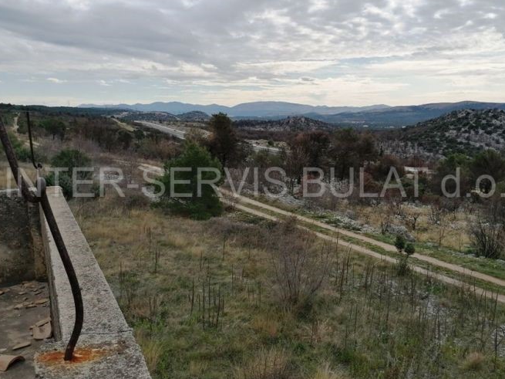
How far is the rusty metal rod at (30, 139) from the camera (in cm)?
251.8
